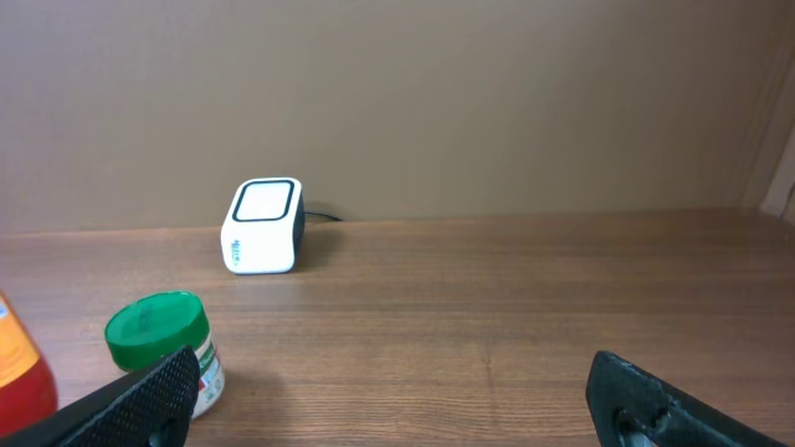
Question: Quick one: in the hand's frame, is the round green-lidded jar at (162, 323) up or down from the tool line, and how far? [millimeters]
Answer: down by 116 mm

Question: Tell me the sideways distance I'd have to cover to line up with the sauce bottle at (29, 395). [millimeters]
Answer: left by 237 mm

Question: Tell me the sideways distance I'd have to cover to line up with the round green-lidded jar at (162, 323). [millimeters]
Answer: left by 168 mm

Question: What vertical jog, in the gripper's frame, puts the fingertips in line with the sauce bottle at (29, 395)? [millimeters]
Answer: down by 138 mm

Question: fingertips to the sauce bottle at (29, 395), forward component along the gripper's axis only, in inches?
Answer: 4.5 in

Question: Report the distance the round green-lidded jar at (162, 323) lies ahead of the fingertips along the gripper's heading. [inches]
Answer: 6.3 in

